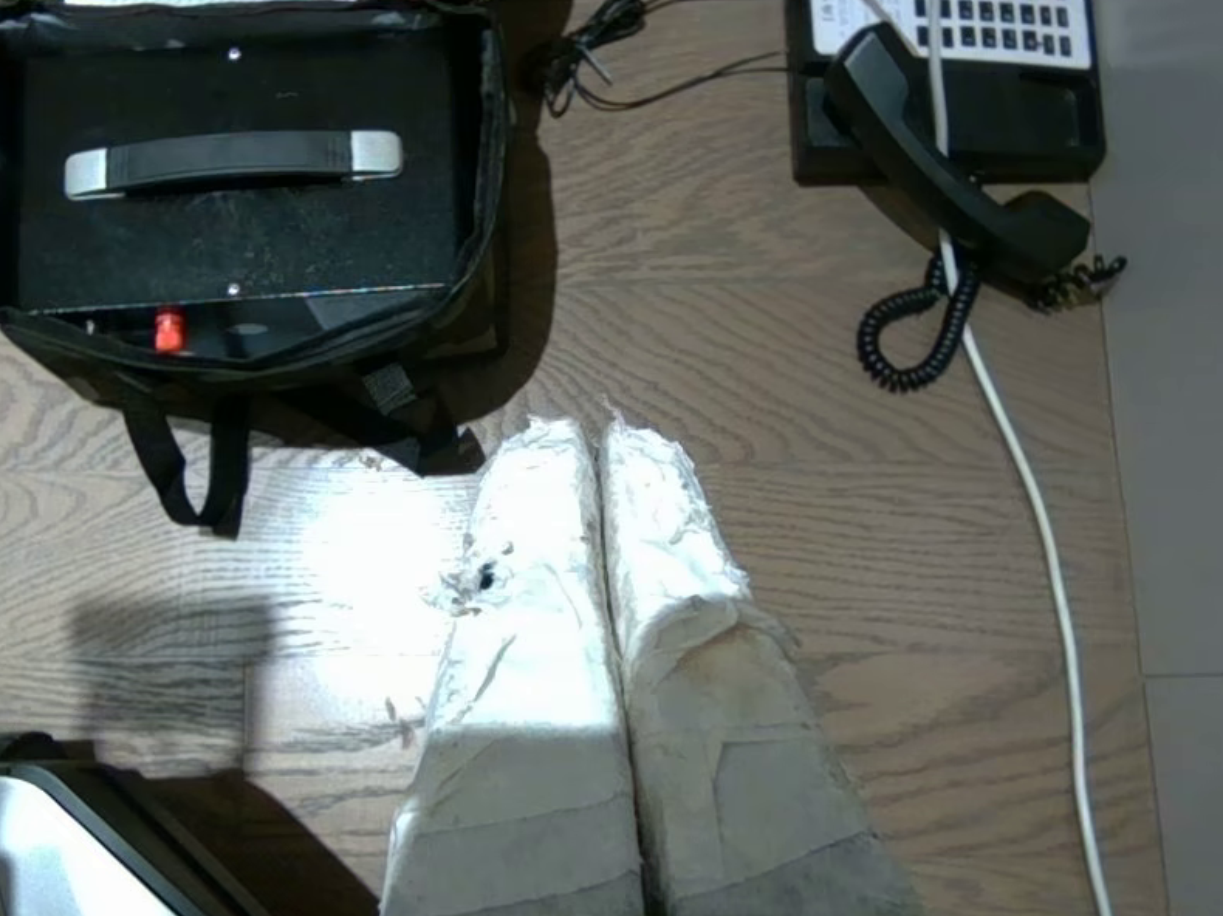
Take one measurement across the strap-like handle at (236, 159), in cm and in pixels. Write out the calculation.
Actual size ~ 20.0 cm
Endpoints: (64, 172), (401, 147)
Apparent size = sqrt((401 - 64)**2 + (172 - 147)**2) = 338 px
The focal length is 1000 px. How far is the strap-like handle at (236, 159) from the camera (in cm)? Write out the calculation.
Distance = focal length * actual size / apparent size = 1000 * 20.0 / 338 = 59.2 cm
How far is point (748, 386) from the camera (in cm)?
71.5
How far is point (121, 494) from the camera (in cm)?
71.4
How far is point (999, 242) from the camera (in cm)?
66.8
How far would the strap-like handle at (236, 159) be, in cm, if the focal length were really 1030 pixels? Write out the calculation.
Distance = focal length * actual size / apparent size = 1030 * 20.0 / 338 = 60.9 cm
